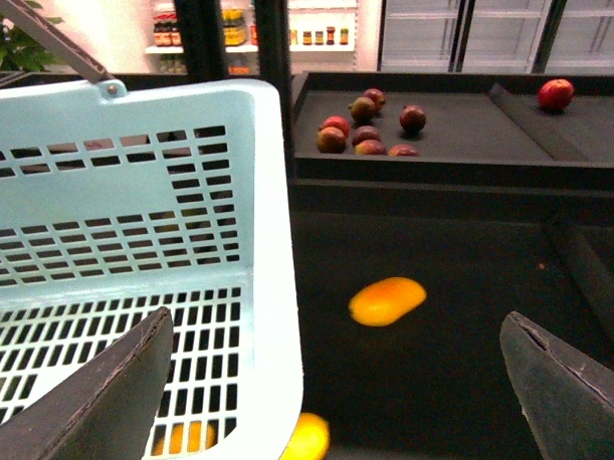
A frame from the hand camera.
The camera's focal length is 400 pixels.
[request] Give a pixel on a teal basket, and its distance along the optical axis in mm.
[reply] [134, 190], 340 mm
[request] I'd like to know which is nearer the camera: the point at [59, 138] or the point at [290, 294].
[reply] point at [290, 294]
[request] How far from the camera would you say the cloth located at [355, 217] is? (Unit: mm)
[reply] Not visible
[request] At which pixel can you see a mango, and how far away, in mm?
[reply] [388, 299], 532 mm
